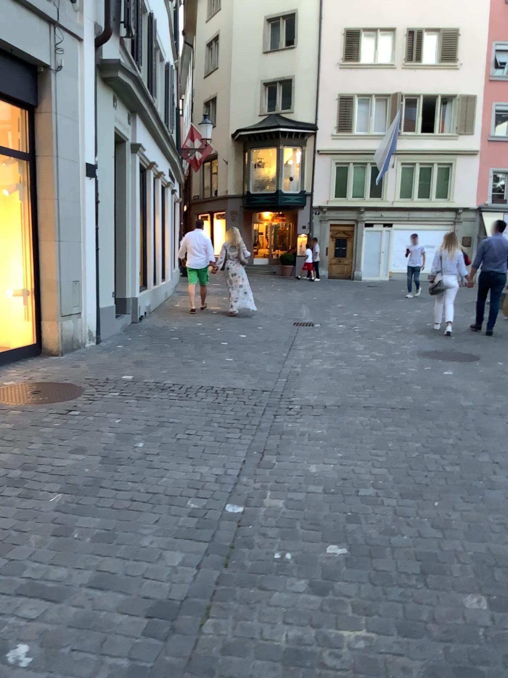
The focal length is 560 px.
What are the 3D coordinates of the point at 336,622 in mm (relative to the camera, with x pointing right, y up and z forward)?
(297, -1039, 2000)

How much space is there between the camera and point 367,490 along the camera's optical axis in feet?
10.2

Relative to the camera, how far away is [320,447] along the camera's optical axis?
375cm

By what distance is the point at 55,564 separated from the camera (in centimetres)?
233

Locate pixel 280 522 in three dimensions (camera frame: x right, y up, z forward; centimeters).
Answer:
(14, -94, 276)

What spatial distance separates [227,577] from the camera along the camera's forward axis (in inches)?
90.0

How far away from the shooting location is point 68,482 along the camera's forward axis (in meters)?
3.10

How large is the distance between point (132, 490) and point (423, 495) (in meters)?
1.58

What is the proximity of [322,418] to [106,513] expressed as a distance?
6.70 ft

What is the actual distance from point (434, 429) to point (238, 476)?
64.9 inches

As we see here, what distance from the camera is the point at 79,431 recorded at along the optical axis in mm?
3914

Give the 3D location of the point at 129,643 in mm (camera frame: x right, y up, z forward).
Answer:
(-417, -1055, 1893)

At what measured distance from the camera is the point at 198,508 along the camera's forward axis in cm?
288

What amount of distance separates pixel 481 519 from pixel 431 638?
0.98 meters

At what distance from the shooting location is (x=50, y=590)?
2.16m

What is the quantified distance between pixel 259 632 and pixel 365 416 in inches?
104

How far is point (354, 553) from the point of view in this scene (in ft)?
8.02
